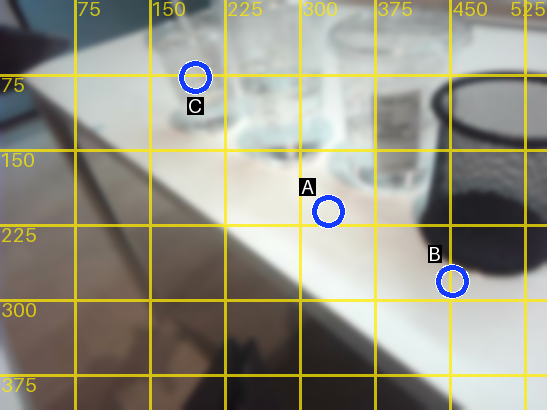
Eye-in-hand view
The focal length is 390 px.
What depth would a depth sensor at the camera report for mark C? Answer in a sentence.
Mark C is at a depth of 15.8 inches.
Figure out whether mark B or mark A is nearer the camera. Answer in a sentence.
From the camera's viewpoint, the closer of mark A and mark B is mark B.
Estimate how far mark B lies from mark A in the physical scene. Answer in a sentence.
The direct distance between mark A and mark B works out to 4.2 inches.
